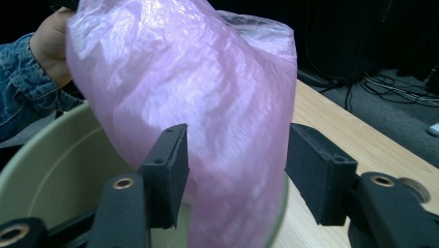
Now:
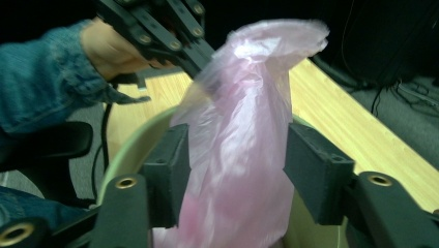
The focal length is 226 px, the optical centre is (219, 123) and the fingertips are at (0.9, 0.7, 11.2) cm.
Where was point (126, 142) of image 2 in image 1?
[32, 139]
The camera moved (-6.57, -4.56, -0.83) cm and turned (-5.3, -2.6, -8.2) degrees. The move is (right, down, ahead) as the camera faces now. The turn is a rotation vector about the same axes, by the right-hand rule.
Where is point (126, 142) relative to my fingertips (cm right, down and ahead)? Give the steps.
Same point in image 1: (32, 139)
Lens distortion: small
Without the rotation = (32, 139) rotated by (5.3, 2.6, 8.2) degrees = (49, 93)
Parallax in x = 49 - 126 = -77 px
Pixels from centre = 49 - 219 = -170 px
Depth = (focal length * move right - pixels from centre * move ahead) / parallax = (226 * (-6.57) - (-170) * (-0.83)) / (-77) = (-1484.82 - 141.1) / (-77) = -1625.92 / (-77) = 21.1 cm
Right of the camera = (x - centre x) * depth / focal length = (126 - 219) * 21.1 / 226 = -8.7 cm
Down from the camera = (y - centre y) * depth / focal length = (142 - 123) * 21.1 / 226 = 1.8 cm
From the fingertips = (right, down, depth) - fingertips = (-8.7, 1.8, 21.1) - (0.9, 0.7, 11.2) = (-9.6, 1.1, 9.9) cm
If I closed now, would that point be between the fingertips? no
